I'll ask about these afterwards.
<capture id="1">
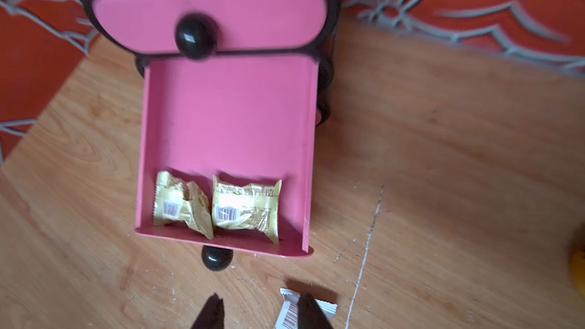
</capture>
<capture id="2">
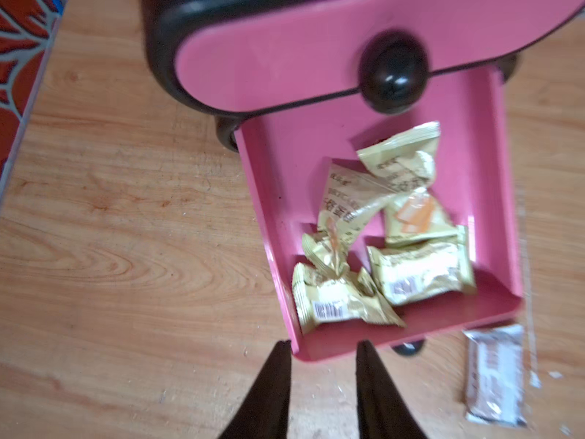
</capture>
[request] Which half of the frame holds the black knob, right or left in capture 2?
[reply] right
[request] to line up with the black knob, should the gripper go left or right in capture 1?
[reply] left
